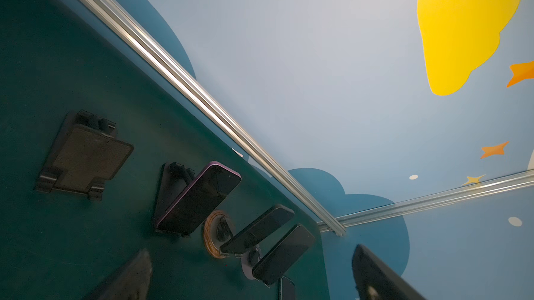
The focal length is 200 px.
If this photo were placed immediately to the left of another photo, would the phone stand @ (87, 157) be closer to the join than to this photo's outer edge?
A. yes
B. no
B
Turned upside down, would this picture show the purple-edged phone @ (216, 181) on the gripper's left?
A. no
B. yes
A
